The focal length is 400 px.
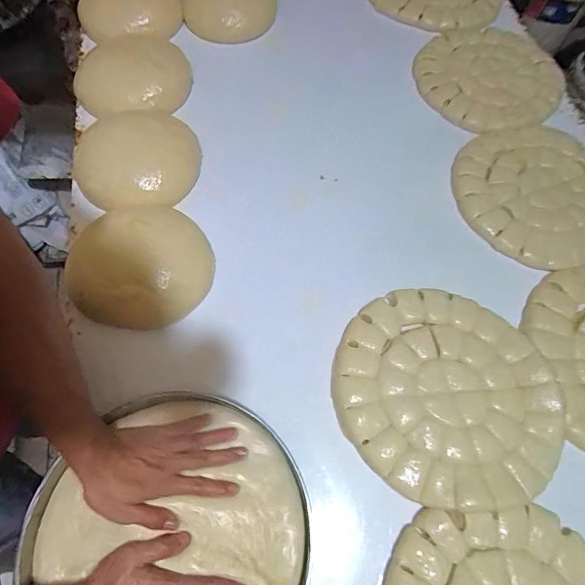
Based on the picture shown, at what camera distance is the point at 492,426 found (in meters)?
0.527

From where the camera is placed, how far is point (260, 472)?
498 mm

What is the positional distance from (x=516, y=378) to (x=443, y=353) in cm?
10.4

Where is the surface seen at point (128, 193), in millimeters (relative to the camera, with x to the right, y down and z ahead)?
(-259, -157, 627)

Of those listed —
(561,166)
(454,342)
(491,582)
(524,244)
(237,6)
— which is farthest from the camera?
(237,6)

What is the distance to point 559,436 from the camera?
52.9 cm

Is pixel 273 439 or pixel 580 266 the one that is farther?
pixel 580 266

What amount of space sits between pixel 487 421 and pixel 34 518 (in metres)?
0.573

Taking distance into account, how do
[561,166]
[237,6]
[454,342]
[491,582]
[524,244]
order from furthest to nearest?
[237,6] > [561,166] > [524,244] > [454,342] > [491,582]

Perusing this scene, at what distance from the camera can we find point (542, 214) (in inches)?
25.68

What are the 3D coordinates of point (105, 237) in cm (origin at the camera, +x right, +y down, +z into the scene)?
(-27.8, -8.2, 58.9)

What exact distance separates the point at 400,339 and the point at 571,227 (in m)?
0.348

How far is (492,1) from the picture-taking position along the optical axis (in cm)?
88.5

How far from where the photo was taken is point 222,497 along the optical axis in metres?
0.480

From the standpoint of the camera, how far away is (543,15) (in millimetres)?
1245

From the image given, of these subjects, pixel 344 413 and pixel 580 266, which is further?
pixel 580 266

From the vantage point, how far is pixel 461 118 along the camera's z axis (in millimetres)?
741

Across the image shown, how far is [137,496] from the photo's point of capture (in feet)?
1.454

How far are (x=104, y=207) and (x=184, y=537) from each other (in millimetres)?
485

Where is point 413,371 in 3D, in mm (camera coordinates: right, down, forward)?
(171, 111, 556)

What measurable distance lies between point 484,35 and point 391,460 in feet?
2.847

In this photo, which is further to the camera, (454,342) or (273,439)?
(454,342)

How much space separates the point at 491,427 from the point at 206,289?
43.9 centimetres
